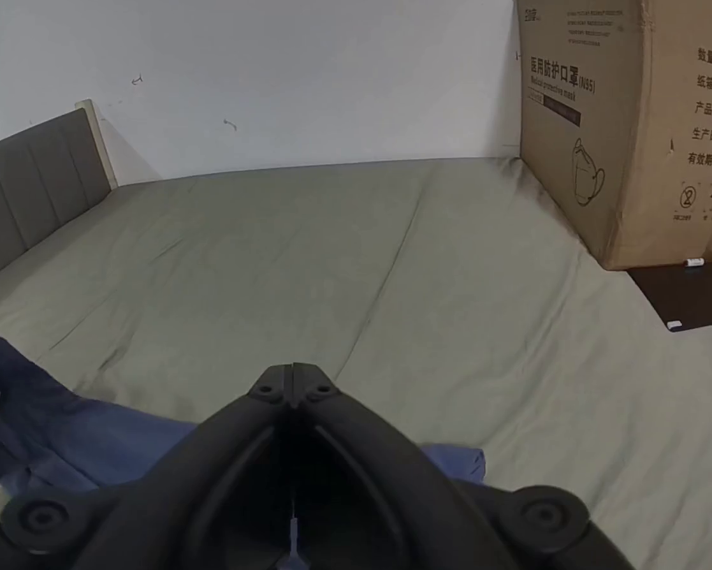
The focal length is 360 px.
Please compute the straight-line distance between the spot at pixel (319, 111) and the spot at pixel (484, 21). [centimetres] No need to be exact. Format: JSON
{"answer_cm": 57}

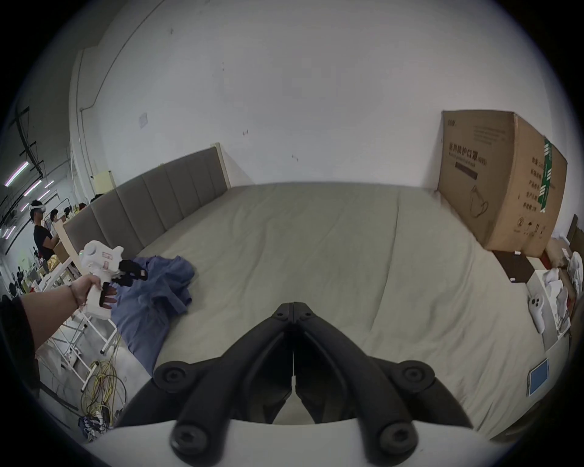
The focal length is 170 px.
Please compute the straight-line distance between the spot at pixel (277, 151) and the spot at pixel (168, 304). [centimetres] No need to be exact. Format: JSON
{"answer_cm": 104}

